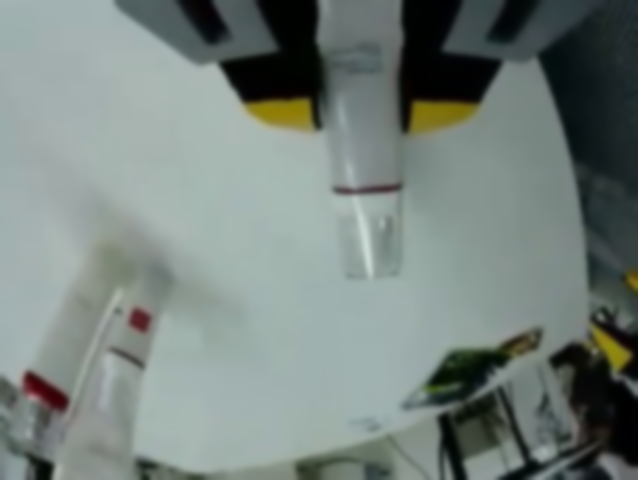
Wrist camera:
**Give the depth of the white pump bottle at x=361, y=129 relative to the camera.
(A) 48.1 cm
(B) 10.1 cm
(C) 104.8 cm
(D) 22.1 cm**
(B)

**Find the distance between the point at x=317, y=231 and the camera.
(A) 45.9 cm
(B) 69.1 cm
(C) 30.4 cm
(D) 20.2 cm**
(D)

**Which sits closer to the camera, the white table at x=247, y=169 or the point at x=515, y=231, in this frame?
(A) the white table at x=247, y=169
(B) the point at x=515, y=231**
(A)

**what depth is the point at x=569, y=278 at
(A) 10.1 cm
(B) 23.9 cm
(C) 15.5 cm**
(B)

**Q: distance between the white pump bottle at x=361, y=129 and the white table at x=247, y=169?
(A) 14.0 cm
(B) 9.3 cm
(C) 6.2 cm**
(B)

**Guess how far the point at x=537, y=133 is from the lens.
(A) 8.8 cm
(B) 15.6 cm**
(B)

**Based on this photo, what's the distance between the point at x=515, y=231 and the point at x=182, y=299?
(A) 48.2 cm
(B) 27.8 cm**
(B)

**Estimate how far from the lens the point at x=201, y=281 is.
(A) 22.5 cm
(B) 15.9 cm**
(A)

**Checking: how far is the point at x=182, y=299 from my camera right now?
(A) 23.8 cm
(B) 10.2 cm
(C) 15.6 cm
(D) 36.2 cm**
(A)

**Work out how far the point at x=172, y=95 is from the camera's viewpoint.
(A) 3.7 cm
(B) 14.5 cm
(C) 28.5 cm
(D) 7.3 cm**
(B)

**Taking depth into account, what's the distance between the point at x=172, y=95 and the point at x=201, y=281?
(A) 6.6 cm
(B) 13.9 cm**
(B)

